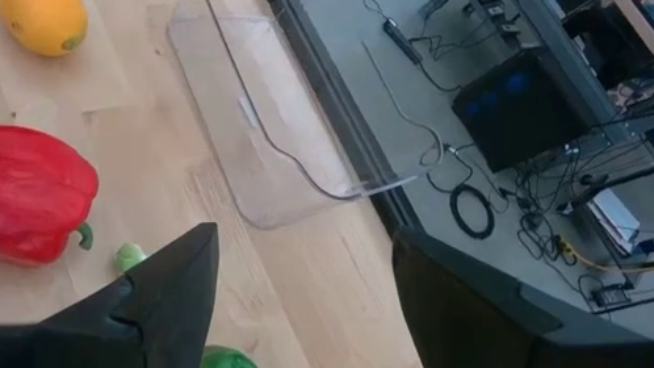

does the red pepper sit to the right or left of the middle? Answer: left
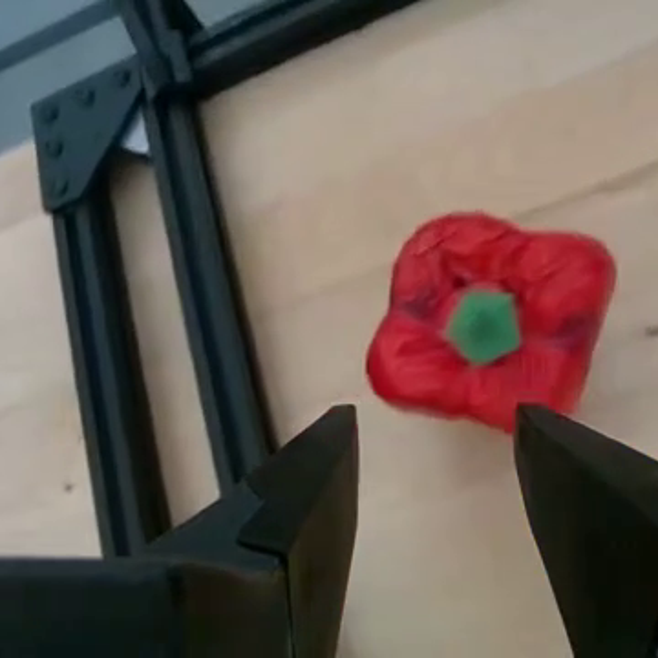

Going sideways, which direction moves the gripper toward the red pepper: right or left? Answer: right
